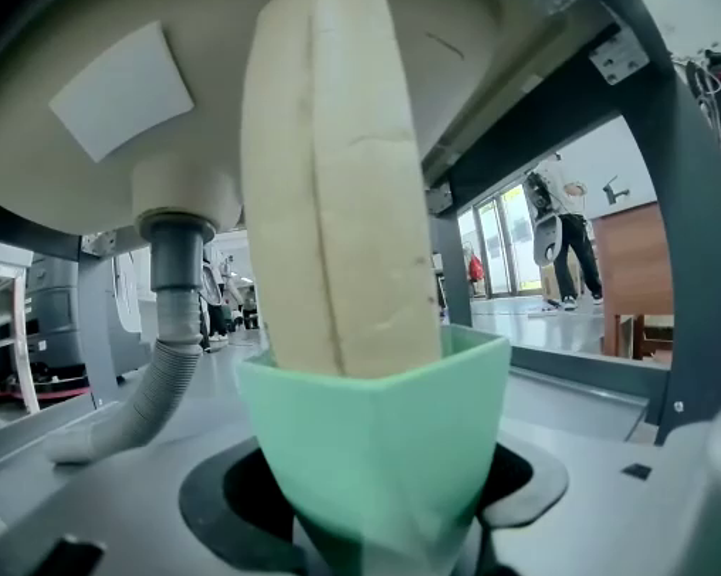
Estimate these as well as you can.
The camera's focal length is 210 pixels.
Of the surface at (483, 224) and the surface at (480, 149), the one with the larger depth is the surface at (483, 224).
Seen from the camera, the surface at (511, 203) lies at a depth of 3.8m.
Going straight from the surface at (552, 283) to the surface at (510, 135) covers 3.2m.
The scene depth at the surface at (479, 241) is 4.9m.
Between the surface at (510, 135) and the surface at (456, 258), the one more in the foreground is the surface at (510, 135).
Seen from the camera, the surface at (552, 283) lies at a depth of 2.3m.
